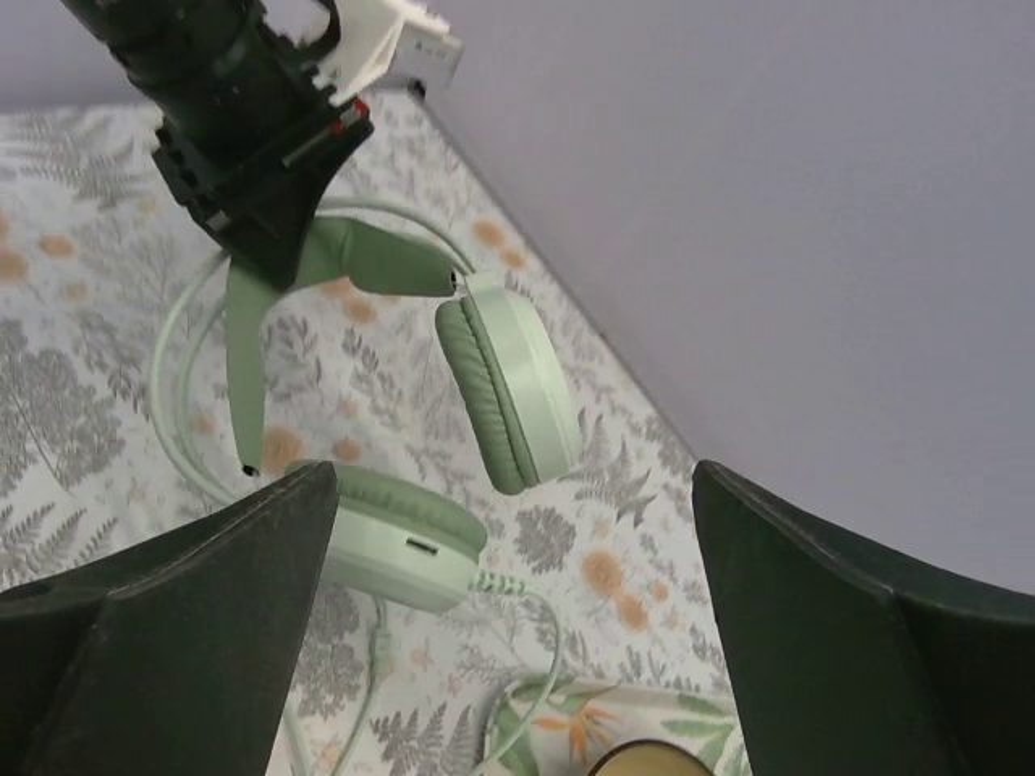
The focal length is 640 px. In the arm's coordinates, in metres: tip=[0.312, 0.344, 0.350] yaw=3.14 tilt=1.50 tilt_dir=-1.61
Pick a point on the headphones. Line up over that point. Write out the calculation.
Headphones: pixel (408, 545)
Spot straight below the gripper: (300, 706)
Offset right in the image ≈ 0.005 m
Offset up in the image ≈ 0.026 m
Image right, in the arm's axes = (cos(yaw), sin(yaw)) = (cos(3.14), sin(3.14)) = (-1.000, 0.002)
Image up, in the arm's axes = (-sin(yaw), cos(yaw)) = (-0.002, -1.000)
Move = offset right * image right + offset up * image up = 0.005 * (-1.000, 0.002) + 0.026 * (-0.002, -1.000) = (-0.005, -0.026) m
Target = tip + move = (0.312, 0.344) + (-0.005, -0.026) = (0.307, 0.318) m
Length of the move = sqrt((-0.005)^2 + (-0.026)^2) = 0.026 m
Lined up before moving (within 0.02 m)? 0.026 >= 0.02, so no
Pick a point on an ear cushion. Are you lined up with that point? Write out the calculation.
Ear cushion: pixel (464, 343)
Spot straight below the gripper: (300, 706)
Offset right in the image ≈ 0.015 m
Offset up in the image ≈ 0.114 m
Image right, in the arm's axes = (cos(yaw), sin(yaw)) = (cos(3.14), sin(3.14)) = (-1.000, 0.002)
Image up, in the arm's axes = (-sin(yaw), cos(yaw)) = (-0.002, -1.000)
Move = offset right * image right + offset up * image up = 0.015 * (-1.000, 0.002) + 0.114 * (-0.002, -1.000) = (-0.015, -0.114) m
Target = tip + move = (0.312, 0.344) + (-0.015, -0.114) = (0.297, 0.230) m
Length of the move = sqrt((-0.015)^2 + (-0.114)^2) = 0.115 m
Lined up (within 0.02 m)? 0.115 >= 0.02, so no
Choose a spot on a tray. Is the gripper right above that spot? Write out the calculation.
Tray: pixel (587, 718)
Spot straight below the gripper: (300, 706)
Offset right in the image ≈ 0.207 m
Offset up in the image ≈ 0.006 m
Image right, in the arm's axes = (cos(yaw), sin(yaw)) = (cos(3.14), sin(3.14)) = (-1.000, 0.002)
Image up, in the arm's axes = (-sin(yaw), cos(yaw)) = (-0.002, -1.000)
Move = offset right * image right + offset up * image up = 0.207 * (-1.000, 0.002) + 0.006 * (-0.002, -1.000) = (-0.207, -0.006) m
Target = tip + move = (0.312, 0.344) + (-0.207, -0.006) = (0.105, 0.338) m
Length of the move = sqrt((-0.207)^2 + (-0.006)^2) = 0.207 m
Lined up (within 0.02 m)? 0.207 >= 0.02, so no
